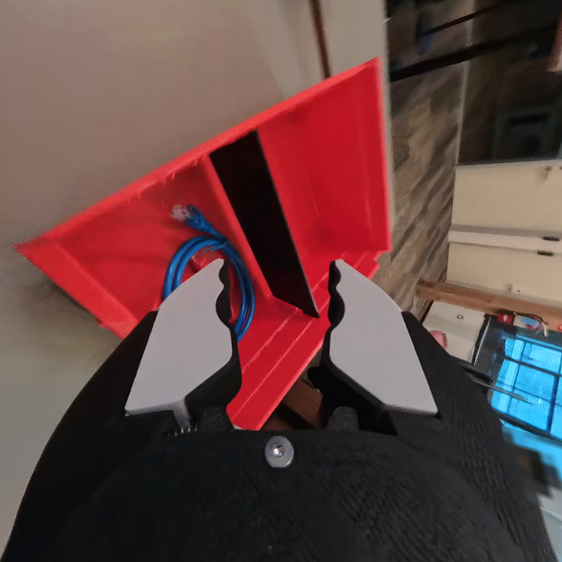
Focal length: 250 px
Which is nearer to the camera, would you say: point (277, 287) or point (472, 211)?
Point (277, 287).
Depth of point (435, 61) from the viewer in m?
1.39 m.
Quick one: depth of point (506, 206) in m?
3.29 m.
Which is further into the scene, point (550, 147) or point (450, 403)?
Point (550, 147).
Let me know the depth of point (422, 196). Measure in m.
2.72 m.
